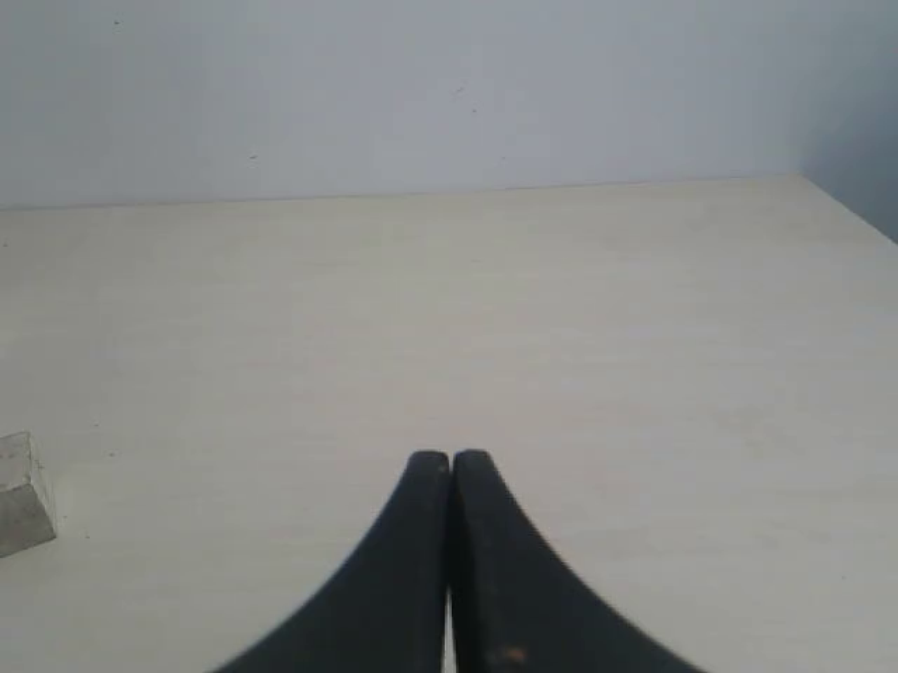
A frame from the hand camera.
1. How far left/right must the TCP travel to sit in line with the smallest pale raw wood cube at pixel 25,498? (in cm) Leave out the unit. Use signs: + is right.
-19.0
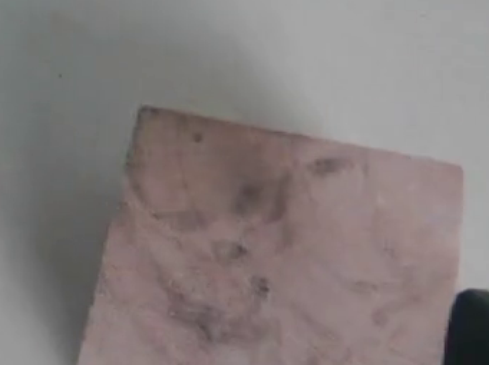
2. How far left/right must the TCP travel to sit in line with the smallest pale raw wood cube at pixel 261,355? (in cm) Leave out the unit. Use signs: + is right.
2.1
